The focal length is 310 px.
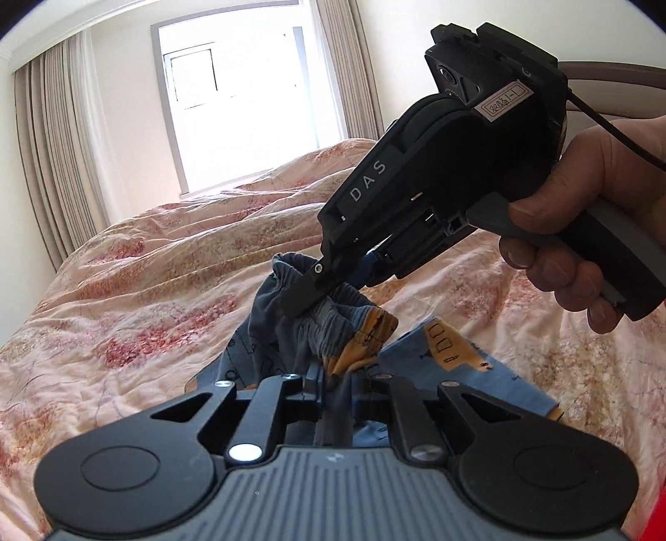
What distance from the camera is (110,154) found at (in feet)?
5.835

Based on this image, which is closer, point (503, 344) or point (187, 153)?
point (503, 344)

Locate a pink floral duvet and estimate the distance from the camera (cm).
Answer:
(145, 291), 53.6 cm

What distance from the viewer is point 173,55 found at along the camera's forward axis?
7.047 ft

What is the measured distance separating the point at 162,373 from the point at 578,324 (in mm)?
515

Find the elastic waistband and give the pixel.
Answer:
(328,320)

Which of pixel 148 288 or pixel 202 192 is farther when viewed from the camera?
pixel 202 192

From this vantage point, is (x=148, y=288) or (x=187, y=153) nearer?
(x=148, y=288)

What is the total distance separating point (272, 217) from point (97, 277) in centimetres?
49.3

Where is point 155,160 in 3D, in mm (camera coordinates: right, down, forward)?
(-1449, -1038, 2017)

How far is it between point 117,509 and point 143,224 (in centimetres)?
114.7

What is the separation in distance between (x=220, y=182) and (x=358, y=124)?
1.291 meters

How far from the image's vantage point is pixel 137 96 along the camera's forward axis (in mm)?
1729

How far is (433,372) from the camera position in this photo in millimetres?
272

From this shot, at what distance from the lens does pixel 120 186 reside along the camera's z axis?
1.913 meters

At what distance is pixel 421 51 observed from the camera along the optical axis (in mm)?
1681

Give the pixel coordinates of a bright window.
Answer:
(246, 96)

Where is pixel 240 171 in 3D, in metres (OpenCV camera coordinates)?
(-0.867, -1.064, 2.550)

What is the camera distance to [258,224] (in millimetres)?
639

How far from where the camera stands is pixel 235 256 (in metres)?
0.601
